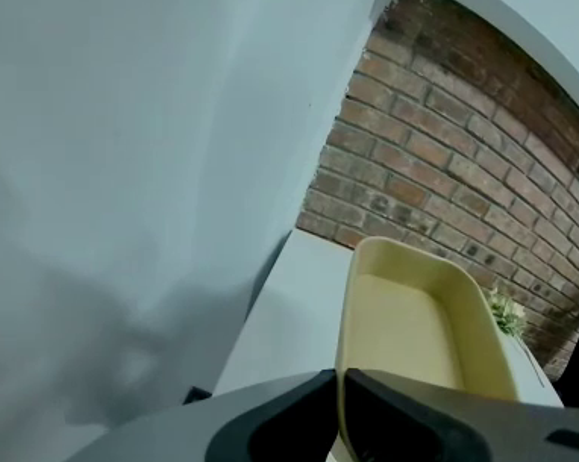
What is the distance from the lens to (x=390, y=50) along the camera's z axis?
0.433 m

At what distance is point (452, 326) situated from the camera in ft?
0.495

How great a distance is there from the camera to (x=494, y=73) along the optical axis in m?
0.375

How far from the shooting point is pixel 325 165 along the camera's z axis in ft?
1.845

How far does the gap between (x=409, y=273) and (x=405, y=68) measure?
1.703 ft

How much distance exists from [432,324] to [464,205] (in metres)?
0.522

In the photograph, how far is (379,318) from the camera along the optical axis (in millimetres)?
153

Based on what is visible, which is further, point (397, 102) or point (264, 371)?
point (397, 102)

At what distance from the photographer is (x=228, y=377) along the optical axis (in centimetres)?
23.1

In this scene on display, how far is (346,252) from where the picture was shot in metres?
0.602

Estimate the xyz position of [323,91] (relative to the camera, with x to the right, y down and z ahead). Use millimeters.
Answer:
(53, -252, 384)

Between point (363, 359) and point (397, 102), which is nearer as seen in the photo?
point (363, 359)

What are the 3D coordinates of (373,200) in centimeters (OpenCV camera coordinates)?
(21.4, -8.2, 56.4)

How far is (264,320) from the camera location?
1.065 ft

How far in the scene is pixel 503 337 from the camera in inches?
17.39

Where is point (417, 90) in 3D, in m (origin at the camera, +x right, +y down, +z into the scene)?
(0.284, -0.344, 0.449)

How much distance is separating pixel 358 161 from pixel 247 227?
1.020 ft

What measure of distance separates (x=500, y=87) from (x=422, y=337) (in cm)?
65.9

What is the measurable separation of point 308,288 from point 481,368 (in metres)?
0.327

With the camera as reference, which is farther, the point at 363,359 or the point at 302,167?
the point at 302,167

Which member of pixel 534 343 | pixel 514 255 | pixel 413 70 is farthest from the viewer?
pixel 534 343

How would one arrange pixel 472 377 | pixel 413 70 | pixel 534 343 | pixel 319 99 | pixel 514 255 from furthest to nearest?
pixel 534 343
pixel 514 255
pixel 413 70
pixel 319 99
pixel 472 377

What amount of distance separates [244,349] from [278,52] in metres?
0.422
